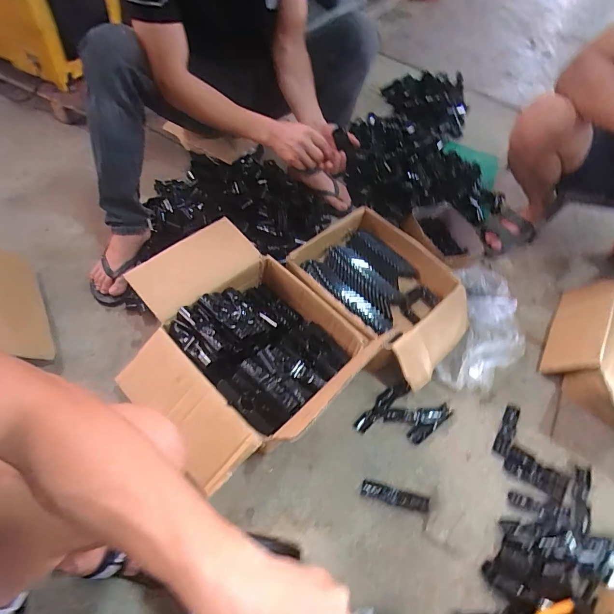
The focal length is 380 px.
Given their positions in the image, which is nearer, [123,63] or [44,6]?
[123,63]

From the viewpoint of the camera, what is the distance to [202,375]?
0.71 metres

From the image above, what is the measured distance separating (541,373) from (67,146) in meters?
1.51

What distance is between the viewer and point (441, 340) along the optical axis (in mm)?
897

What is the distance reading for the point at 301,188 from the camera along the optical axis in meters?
1.16

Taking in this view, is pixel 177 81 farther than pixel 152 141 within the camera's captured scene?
No

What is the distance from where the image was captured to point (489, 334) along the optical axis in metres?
0.94

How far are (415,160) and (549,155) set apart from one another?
0.37 metres

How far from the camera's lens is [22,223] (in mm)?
1043

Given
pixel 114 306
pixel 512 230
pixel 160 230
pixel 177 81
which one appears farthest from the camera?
pixel 512 230

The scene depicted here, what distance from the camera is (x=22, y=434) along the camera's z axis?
28.2 centimetres

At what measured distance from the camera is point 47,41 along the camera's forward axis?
108.6cm

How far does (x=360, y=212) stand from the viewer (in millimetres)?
990

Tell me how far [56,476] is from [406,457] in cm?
67.8

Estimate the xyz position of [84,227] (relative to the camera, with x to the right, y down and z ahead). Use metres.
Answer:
(-0.584, -0.210, 1.006)

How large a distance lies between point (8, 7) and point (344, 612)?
154.6 centimetres

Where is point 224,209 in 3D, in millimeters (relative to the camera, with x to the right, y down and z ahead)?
(-221, -260, 1022)

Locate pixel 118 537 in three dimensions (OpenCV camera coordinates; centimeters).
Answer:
(-13.6, 16.7, 27.7)

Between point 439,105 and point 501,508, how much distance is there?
138.6 centimetres

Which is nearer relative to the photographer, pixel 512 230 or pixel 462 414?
pixel 462 414

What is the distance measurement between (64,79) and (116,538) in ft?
4.45

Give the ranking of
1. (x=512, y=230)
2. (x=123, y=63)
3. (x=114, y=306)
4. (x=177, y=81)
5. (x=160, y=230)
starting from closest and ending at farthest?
(x=123, y=63) → (x=177, y=81) → (x=114, y=306) → (x=160, y=230) → (x=512, y=230)

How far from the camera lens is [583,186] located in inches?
40.48
